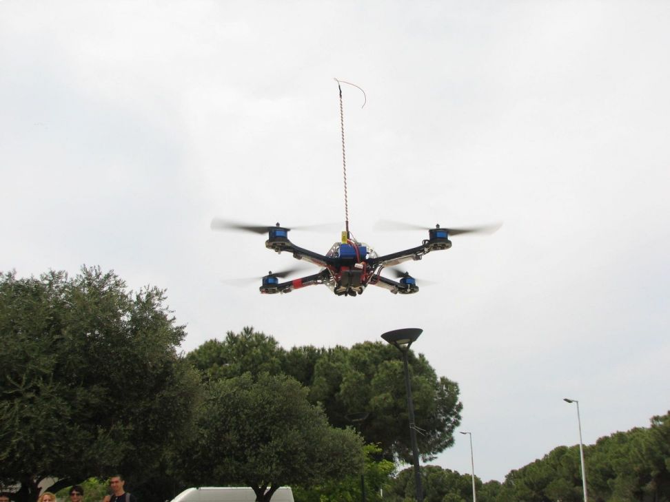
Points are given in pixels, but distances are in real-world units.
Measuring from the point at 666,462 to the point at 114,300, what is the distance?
3932 centimetres

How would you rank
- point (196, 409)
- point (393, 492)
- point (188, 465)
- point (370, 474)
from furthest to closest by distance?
point (393, 492), point (370, 474), point (188, 465), point (196, 409)

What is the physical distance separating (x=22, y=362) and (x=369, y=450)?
70.6ft

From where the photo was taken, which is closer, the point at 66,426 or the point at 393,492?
the point at 66,426

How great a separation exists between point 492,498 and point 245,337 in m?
46.0

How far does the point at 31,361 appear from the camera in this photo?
15805 millimetres

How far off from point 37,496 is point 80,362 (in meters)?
4.22

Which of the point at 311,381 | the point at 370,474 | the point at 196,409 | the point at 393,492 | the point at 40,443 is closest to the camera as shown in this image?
the point at 40,443

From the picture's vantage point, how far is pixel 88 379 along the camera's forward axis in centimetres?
1702

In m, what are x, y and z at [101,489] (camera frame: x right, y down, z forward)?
(-10.90, 11.17, 31.42)

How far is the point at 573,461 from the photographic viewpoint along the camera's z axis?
62.9 metres

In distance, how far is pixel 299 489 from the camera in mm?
33406

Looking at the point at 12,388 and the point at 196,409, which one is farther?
the point at 196,409

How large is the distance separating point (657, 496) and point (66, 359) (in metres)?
42.7

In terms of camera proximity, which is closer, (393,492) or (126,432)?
(126,432)

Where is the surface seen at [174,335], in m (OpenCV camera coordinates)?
(-4.39, 2.31, 18.34)

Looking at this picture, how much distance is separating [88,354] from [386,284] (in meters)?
9.29

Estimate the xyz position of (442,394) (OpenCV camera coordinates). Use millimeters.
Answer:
(7302, 9751, 45531)

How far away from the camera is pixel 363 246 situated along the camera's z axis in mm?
19594

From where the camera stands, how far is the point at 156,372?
57.7 ft

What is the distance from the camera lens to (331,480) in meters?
27.2

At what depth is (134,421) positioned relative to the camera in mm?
17438

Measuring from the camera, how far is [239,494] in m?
28.5
